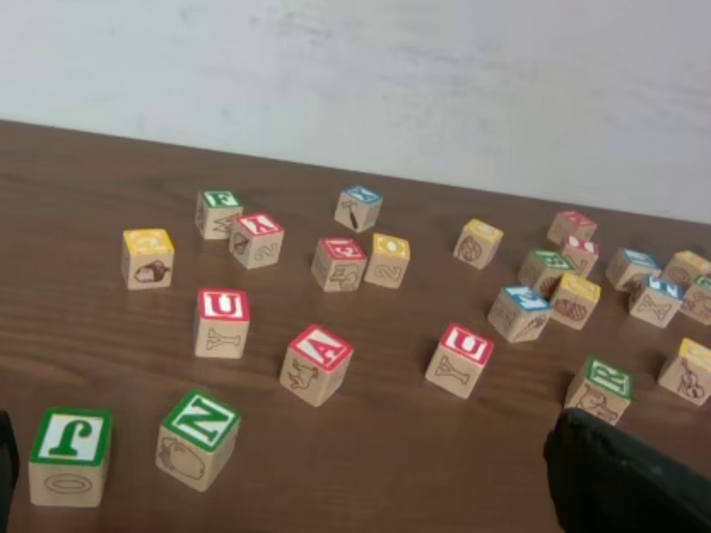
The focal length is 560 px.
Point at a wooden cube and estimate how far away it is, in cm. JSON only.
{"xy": [317, 354], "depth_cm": 31.9}
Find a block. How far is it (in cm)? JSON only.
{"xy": [70, 451], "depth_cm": 23.5}
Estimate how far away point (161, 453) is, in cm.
26.4
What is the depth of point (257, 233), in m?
0.418
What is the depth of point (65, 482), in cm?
23.6
